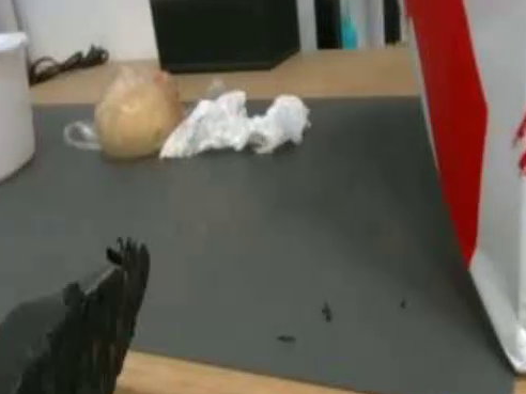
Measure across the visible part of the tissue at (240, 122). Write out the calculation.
Physical span ≈ 12.9 cm
Edges: (178, 126), (308, 118)
Span in the image = √((308 - 178)² + (126 - 118)²) = 130 px
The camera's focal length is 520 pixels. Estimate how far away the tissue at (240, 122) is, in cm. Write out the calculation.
Distance from the camera = focal length × physical span / span in the image = 520 × 12.9 / 130 = 51.6 cm
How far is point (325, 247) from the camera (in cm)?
35.7
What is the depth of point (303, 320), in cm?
29.8
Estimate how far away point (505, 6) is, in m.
0.200
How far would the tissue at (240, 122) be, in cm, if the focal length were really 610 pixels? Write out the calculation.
Distance from the camera = focal length × physical span / span in the image = 610 × 12.9 / 130 = 60.5 cm
